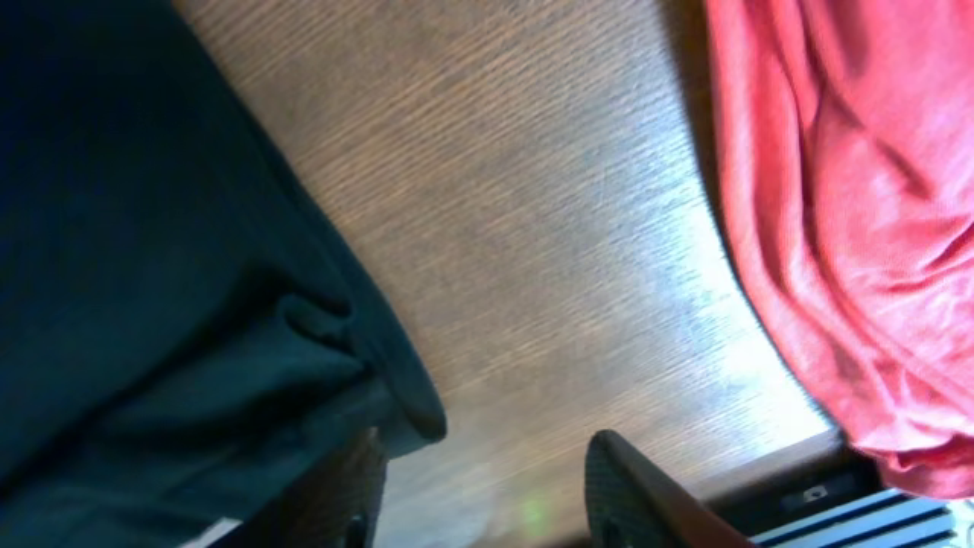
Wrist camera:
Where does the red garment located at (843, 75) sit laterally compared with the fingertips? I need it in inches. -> Should be 3.9 inches to the right.
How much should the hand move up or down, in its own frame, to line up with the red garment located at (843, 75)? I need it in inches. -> It's 2.5 inches up in the gripper's frame.
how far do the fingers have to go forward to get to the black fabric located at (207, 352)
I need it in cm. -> The black fabric located at (207, 352): 9.2 centimeters.
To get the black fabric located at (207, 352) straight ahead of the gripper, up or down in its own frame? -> It's down.
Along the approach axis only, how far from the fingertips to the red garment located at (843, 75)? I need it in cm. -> About 7.4 centimeters along the axis.
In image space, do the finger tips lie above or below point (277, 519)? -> In the image, the finger tips are above point (277, 519).
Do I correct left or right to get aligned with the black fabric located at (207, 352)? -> From what I can see, left.
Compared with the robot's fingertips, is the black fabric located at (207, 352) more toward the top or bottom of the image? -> The black fabric located at (207, 352) is closer to the top edge than the robot's fingertips.
